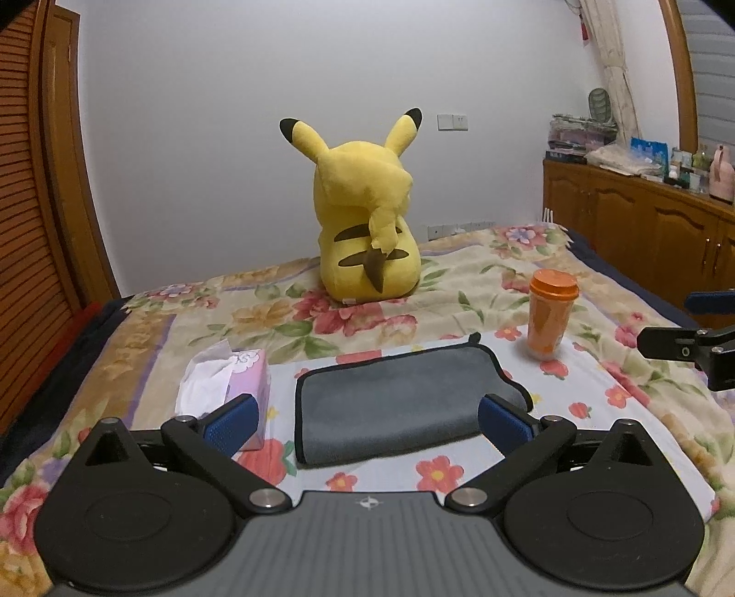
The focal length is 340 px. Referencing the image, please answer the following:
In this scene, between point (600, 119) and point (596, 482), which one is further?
point (600, 119)

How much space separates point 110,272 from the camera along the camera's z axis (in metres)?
1.463

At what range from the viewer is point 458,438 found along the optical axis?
0.388 meters

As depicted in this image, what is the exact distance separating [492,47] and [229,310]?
6.034 feet

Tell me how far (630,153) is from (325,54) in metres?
1.569

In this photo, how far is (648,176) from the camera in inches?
40.57

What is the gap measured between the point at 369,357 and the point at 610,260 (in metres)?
1.454

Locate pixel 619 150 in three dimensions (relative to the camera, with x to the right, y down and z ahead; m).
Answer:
(1.240, -0.844, 1.227)

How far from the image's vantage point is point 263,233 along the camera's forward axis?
1619 mm

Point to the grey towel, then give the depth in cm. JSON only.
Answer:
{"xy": [391, 404], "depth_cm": 43.3}

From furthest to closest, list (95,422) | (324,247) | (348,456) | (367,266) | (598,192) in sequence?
(598,192), (324,247), (367,266), (95,422), (348,456)

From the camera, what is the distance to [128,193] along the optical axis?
1.354 metres

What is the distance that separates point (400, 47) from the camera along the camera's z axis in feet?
4.241

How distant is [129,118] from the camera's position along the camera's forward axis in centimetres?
117.0

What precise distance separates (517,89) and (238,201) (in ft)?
5.305

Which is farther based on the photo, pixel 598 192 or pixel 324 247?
pixel 598 192

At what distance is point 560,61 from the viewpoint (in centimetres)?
136.9

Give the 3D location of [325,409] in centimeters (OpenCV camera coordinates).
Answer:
(-6.1, 11.9, 43.4)

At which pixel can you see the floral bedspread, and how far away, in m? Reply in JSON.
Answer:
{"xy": [460, 294], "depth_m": 0.754}
